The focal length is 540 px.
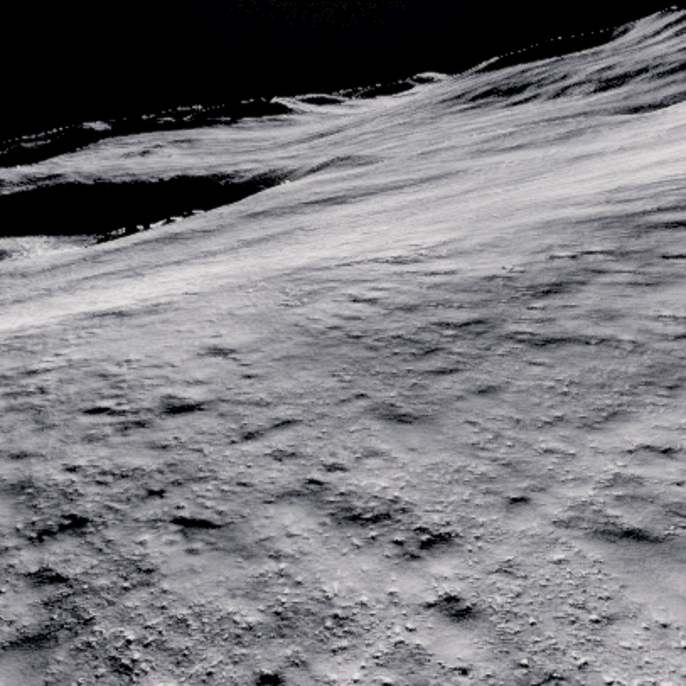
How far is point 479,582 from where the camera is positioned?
708 cm

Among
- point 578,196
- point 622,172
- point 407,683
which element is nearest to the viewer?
point 407,683

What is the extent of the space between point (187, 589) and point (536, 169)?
46.2 metres

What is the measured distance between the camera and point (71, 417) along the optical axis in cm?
1234

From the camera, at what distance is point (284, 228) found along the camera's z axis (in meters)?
45.4

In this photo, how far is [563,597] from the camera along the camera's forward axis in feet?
22.1

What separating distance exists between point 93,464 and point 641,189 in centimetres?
2399

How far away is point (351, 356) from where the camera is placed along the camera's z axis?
1329 cm

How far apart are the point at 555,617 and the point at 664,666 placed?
99cm

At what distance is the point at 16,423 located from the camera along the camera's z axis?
488 inches

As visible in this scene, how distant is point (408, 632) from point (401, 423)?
13.8ft

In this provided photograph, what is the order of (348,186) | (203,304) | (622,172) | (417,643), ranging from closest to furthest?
(417,643) < (203,304) < (622,172) < (348,186)

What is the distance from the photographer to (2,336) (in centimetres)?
2184

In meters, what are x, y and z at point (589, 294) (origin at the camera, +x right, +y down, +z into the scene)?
(6.18, -1.34, 14.56)

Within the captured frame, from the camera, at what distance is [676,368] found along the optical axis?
1084 cm

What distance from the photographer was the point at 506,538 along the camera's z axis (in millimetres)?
7660

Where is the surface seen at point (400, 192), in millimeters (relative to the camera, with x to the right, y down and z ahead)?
(5227, -14386, 50839)

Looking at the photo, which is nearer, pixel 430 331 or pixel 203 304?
pixel 430 331

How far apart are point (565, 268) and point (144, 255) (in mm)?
39590

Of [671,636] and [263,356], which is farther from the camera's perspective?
[263,356]

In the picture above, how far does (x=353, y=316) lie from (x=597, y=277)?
6702mm

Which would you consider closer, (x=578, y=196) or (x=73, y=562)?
(x=73, y=562)

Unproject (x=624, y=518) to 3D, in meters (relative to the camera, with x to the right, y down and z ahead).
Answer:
(3.55, 2.19, 7.71)
